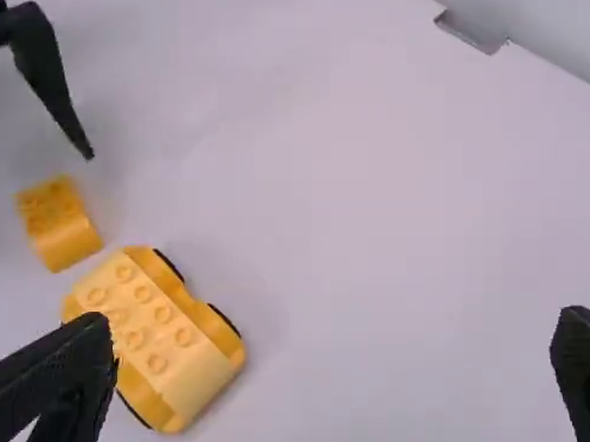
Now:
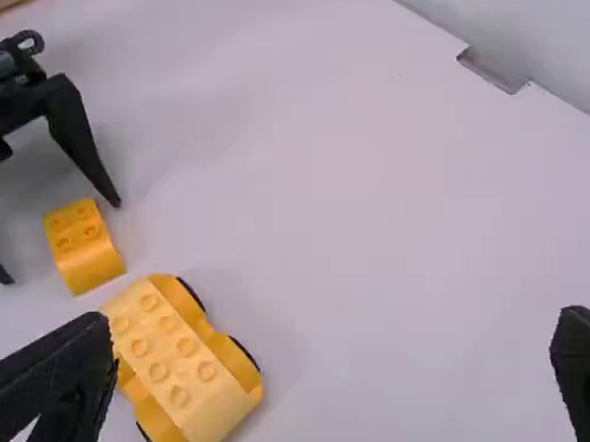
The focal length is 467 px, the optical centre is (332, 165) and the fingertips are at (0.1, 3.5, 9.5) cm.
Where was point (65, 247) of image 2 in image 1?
[39, 224]
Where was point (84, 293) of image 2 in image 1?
[61, 270]
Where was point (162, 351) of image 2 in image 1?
[139, 320]
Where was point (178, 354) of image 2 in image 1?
[155, 323]
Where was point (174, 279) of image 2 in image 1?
[151, 250]
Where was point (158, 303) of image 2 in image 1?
[134, 275]
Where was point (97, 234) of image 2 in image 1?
[73, 211]
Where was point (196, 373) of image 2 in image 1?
[174, 340]
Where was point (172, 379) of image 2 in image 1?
[149, 347]
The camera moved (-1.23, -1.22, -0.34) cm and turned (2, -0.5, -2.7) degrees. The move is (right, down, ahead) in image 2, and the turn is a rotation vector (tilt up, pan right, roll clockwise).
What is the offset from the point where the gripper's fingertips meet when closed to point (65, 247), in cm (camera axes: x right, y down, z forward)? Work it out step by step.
Same point in image 1: (39, 224)
Lens distortion: small
Without the rotation = (39, 224) rotated by (-2, 0.5, 2.7) degrees = (41, 226)
Shift in x = 41 - 65 = -24 px
Pixels from centre = 41 - 332 = -291 px
Depth = (focal length × move right - pixels from centre × move ahead) / shift = (467 × (-1.23) - (-291) × (-0.34)) / (-24) = (-574.41 - 98.94) / (-24) = -673.35 / (-24) = 28.1 cm
Right of the camera ≈ -16.3 cm
Down from the camera ≈ 5.0 cm
From the fingertips = (right, down, depth) - fingertips = (-16.3, 5.0, 28.1) - (0.1, 3.5, 9.5) = (-16.4, 1.5, 18.6) cm
Would the fingertips close on that exact spot? no
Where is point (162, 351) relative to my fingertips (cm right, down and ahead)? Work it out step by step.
Same point in image 1: (139, 320)
Lens distortion: small
Without the rotation = (139, 320) rotated by (-2, 0.5, 2.7) degrees = (134, 328)
Shift in x = 134 - 162 = -28 px
Pixels from centre = 134 - 332 = -198 px
Depth = (focal length × move right - pixels from centre × move ahead) / shift = (467 × (-1.23) - (-198) × (-0.34)) / (-28) = (-574.41 - 67.32) / (-28) = -641.73 / (-28) = 22.9 cm
Right of the camera = (x - centre x) × depth / focal length = (162 - 332) × 22.9 / 467 = -8.3 cm
Down from the camera = (y - centre y) × depth / focal length = (351 - 165) × 22.9 / 467 = 9.1 cm
From the fingertips = (right, down, depth) - fingertips = (-8.3, 9.1, 22.9) - (0.1, 3.5, 9.5) = (-8.4, 5.6, 13.4) cm
Would the fingertips close on that exact spot? no
